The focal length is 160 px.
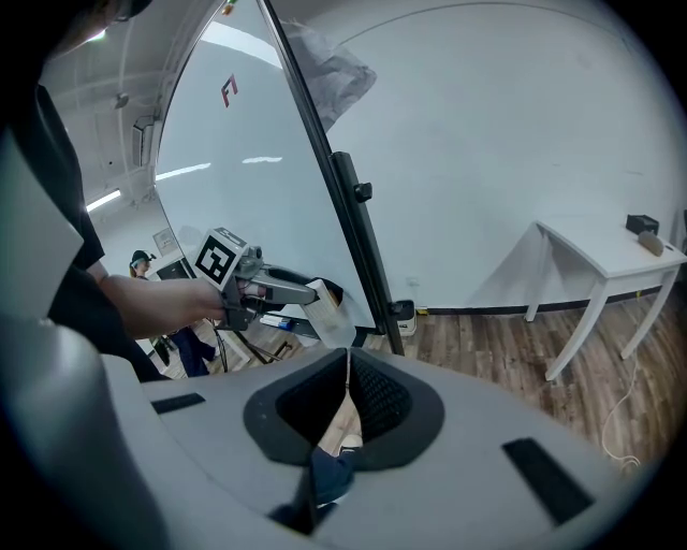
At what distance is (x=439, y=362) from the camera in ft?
3.128

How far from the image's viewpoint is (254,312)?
24.8 centimetres

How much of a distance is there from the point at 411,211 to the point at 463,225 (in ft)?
1.090

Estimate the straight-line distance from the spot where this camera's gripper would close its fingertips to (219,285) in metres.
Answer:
0.196

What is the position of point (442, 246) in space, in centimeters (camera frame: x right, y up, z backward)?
(63.0, 16.1, -97.2)

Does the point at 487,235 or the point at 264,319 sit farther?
the point at 487,235

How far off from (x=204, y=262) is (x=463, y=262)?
125.8cm

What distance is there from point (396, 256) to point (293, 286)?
1022mm

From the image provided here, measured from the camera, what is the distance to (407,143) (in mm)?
733

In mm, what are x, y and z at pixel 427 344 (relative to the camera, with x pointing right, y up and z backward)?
(612, -558, -1097)

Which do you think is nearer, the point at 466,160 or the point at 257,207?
the point at 257,207

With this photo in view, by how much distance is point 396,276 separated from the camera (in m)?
1.252

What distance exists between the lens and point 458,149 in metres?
0.643

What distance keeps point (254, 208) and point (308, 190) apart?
14.9cm

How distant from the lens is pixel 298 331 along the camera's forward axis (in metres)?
0.417

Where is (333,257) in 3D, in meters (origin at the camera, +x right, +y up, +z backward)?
(-0.024, 0.024, -0.278)

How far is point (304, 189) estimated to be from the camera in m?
0.232

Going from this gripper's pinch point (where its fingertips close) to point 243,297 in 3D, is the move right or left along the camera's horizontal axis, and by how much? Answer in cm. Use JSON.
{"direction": "left", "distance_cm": 15.7}

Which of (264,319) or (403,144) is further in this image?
(403,144)

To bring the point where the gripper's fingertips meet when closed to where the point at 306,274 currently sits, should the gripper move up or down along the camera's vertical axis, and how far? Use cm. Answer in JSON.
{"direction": "up", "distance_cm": 4.6}

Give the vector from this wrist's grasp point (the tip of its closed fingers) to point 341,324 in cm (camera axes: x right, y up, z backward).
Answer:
(-0.3, -5.1, -19.6)

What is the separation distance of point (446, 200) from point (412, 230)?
0.279 metres

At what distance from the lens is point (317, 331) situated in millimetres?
303

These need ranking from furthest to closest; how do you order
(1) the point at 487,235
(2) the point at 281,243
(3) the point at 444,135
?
(1) the point at 487,235
(3) the point at 444,135
(2) the point at 281,243

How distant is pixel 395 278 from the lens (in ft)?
4.158

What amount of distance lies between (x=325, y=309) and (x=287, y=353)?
1.496 meters

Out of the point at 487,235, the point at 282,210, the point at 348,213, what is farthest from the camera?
the point at 487,235
